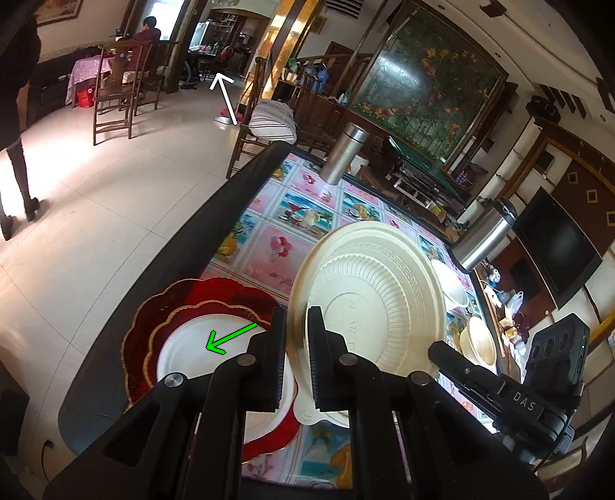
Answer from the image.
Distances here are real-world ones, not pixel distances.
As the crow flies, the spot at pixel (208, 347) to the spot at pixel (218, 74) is 602.6 cm.
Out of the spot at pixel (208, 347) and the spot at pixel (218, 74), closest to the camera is the spot at pixel (208, 347).
